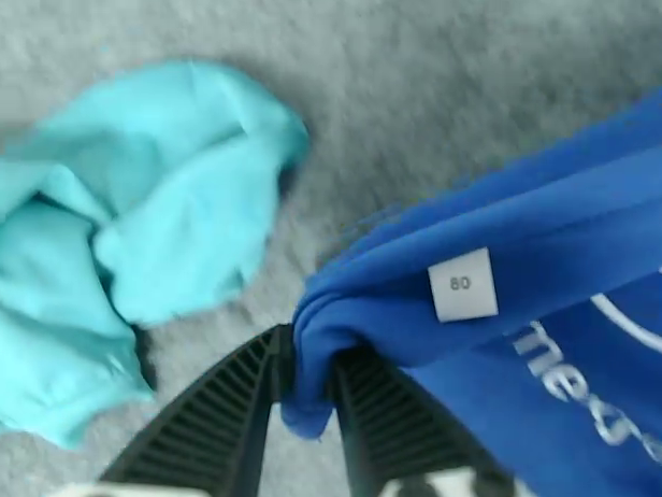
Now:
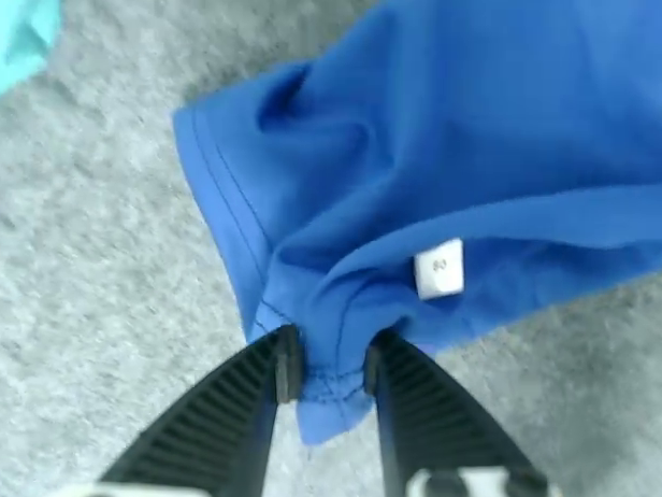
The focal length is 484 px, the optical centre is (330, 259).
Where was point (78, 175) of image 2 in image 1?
hidden
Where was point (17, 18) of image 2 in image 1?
[233, 265]
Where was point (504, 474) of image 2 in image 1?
on the gripper
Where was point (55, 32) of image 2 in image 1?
[254, 275]
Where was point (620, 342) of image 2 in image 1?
out of view
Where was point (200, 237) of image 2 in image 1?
[327, 455]
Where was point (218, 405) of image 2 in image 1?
on the gripper
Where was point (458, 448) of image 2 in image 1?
on the gripper
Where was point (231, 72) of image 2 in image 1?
hidden
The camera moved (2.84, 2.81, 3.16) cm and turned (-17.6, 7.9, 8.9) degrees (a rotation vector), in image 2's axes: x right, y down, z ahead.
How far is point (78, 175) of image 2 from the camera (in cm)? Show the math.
In image 1: hidden, so can't triangulate
Estimated depth ≈ 18.7 cm
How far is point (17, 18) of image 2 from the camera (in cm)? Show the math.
In image 1: (233, 265)
Lens distortion: small
Corrected for the turn = (233, 265) rotated by (17.6, -7.9, -8.9) degrees = (145, 132)
Parallax in x = 145 - 17 = 128 px
Pixels from centre = 145 - 330 = -185 px
Depth = (focal length × move right - pixels from centre × move ahead) / parallax = (484 × 2.84 - (-185) × 3.16) / 128 = (1374.56 - (-584.6)) / 128 = 1959.16 / 128 = 15.3 cm
